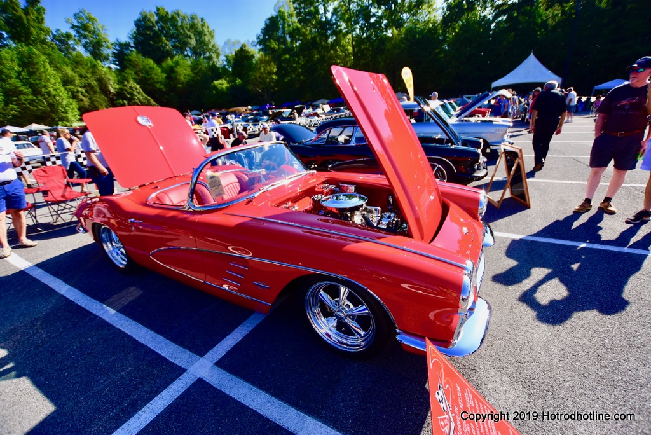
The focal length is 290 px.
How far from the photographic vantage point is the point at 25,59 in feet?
86.2

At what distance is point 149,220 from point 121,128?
140 cm

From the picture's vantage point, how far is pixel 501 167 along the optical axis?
6.89 m

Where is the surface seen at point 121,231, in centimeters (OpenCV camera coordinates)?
(-205, 14, 295)

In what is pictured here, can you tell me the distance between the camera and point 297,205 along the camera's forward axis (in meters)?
2.79

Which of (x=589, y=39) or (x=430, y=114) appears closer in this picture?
(x=430, y=114)

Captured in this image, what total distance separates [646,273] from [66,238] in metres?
7.30

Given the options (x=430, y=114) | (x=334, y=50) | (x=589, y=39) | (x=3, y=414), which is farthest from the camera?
(x=334, y=50)

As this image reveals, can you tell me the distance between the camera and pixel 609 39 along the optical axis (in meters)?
24.5

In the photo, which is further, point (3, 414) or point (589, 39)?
point (589, 39)

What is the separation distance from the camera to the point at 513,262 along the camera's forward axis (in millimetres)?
3074

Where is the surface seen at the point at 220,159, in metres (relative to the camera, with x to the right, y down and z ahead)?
(-1.03, -0.57, 2.88)

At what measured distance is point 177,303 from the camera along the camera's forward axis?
9.24ft

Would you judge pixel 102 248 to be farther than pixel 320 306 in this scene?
Yes

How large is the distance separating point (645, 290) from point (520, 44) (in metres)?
36.2

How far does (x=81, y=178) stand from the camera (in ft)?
24.9

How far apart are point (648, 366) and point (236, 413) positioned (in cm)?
255

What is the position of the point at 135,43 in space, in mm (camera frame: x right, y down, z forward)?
(-40688, -37280, 62969)

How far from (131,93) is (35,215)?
44.9 metres

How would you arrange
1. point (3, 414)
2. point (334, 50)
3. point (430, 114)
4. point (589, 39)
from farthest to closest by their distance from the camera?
point (334, 50) → point (589, 39) → point (430, 114) → point (3, 414)

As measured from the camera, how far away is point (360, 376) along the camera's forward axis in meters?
1.94

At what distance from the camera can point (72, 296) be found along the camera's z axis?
9.97 feet

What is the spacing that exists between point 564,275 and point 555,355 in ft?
3.82
